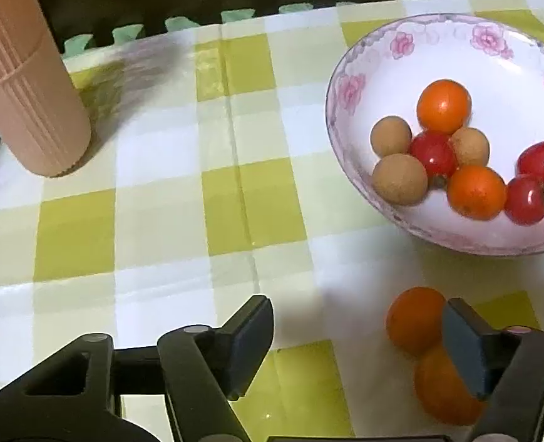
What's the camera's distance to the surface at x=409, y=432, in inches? Close to 8.0in.
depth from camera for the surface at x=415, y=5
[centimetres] The depth is 33.4cm.
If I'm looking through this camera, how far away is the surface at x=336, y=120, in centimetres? Roughly 25.7cm.
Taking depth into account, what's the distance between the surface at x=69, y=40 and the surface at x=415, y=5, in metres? Around 0.290m.
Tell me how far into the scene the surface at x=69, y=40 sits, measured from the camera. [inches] Approximately 13.9in.
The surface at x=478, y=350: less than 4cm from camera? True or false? False
